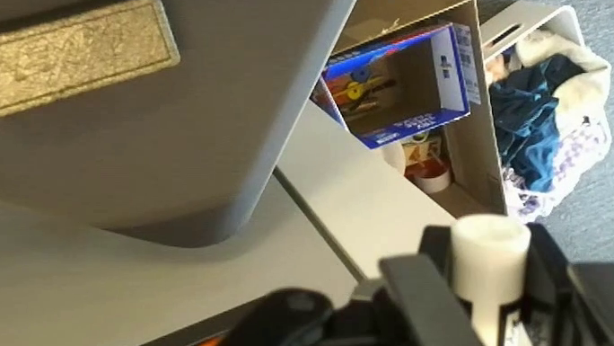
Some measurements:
Q1. quick q: point x=334, y=29 under 0.76 m from the cam?
Options: Yes | No
A1. Yes

Q2. If I'm looking through this camera, how far away is point x=358, y=106?
Options: 1.32 m | 0.69 m
A2. 1.32 m

Q3. Let me know the depth of point x=518, y=87.
Options: 1.37 m | 0.63 m
A3. 1.37 m

Q4. is point x=548, y=84 further away than 0.6 m from cam
Options: No | Yes
A4. Yes

